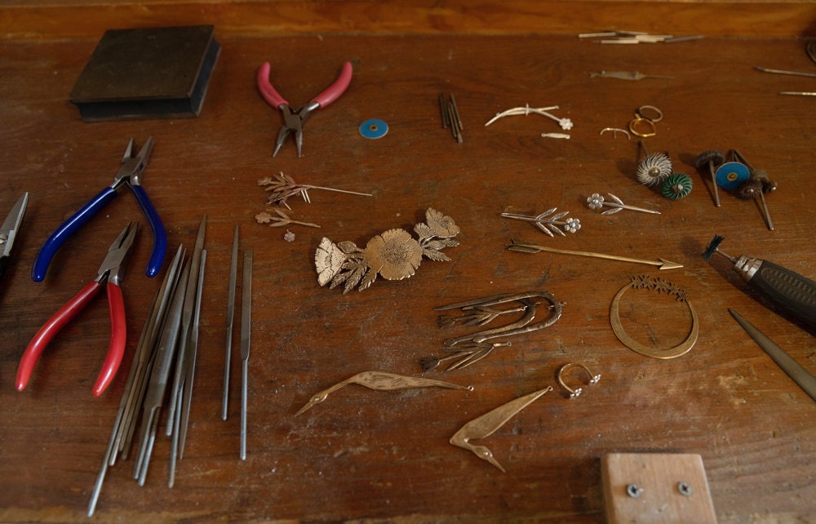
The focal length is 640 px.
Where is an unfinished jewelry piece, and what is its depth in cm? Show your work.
Position in the image: (379, 384)
Endpoints: (294, 414), (471, 386)
Span in the image = √((471 - 294)² + (414 - 386)²) = 179 px
Real span ≈ 9.7 cm
Depth = focal length × real span / span in the image = 640 × 9.7 / 179 = 34.7 cm
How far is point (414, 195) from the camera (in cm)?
42.2
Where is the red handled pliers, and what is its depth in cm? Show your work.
Position in the image: (79, 304)
Endpoints: (20, 390), (136, 225)
Span in the image = √((136 - 20)² + (390 - 225)²) = 202 px
Real span ≈ 11.4 cm
Depth = focal length × real span / span in the image = 640 × 11.4 / 202 = 36.1 cm
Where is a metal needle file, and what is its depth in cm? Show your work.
Position in the image: (246, 346)
Endpoints: (242, 459), (247, 251)
Span in the image = √((247 - 242)² + (459 - 251)²) = 208 px
Real span ≈ 11.9 cm
Depth = focal length × real span / span in the image = 640 × 11.9 / 208 = 36.6 cm
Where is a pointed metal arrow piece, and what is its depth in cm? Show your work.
Position in the image: (592, 255)
Endpoints: (508, 245), (681, 266)
Span in the image = √((681 - 508)² + (266 - 245)²) = 174 px
Real span ≈ 10.8 cm
Depth = focal length × real span / span in the image = 640 × 10.8 / 174 = 39.7 cm
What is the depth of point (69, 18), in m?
0.501
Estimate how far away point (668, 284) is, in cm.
38.2
